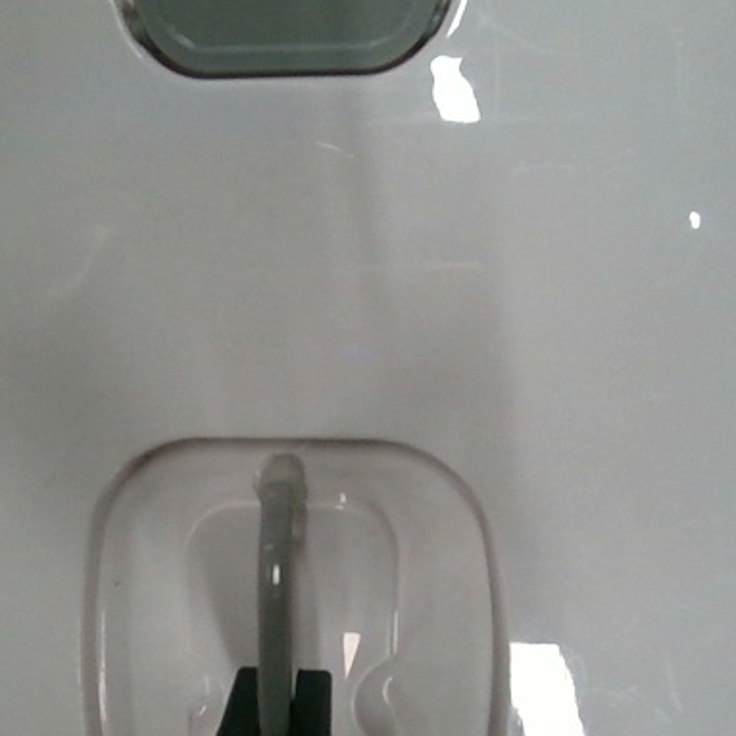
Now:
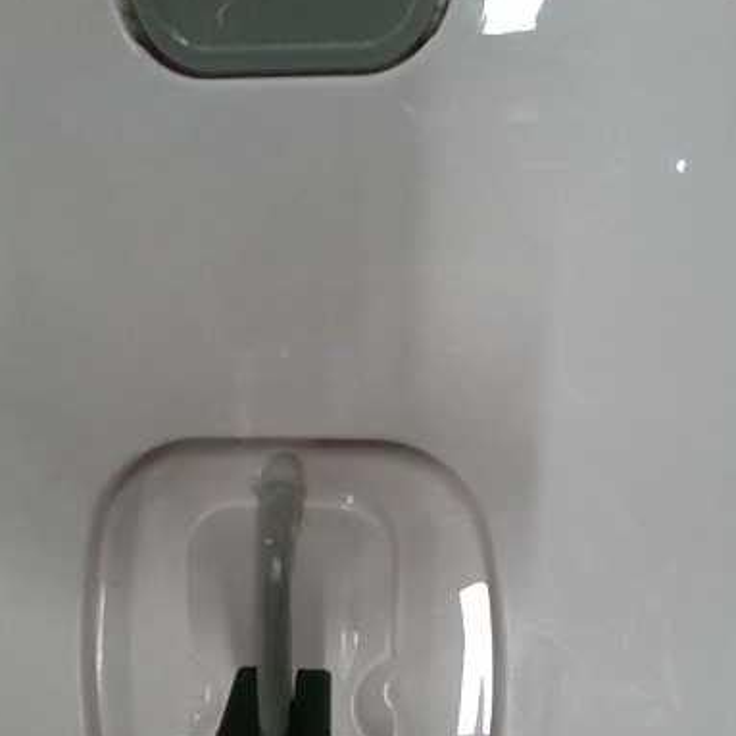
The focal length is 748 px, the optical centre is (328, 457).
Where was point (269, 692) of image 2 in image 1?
on the gripper
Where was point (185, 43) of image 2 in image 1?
moved
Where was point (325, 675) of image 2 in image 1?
on the gripper
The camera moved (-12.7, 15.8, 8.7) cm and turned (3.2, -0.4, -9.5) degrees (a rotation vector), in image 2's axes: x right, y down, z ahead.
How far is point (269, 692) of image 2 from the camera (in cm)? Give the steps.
Same point in image 1: it moves with the camera, so can't triangulate
Estimated depth ~ 14.9 cm
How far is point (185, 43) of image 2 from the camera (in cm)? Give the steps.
Same point in image 1: it moved, so can't triangulate
Estimated depth ~ 15.2 cm
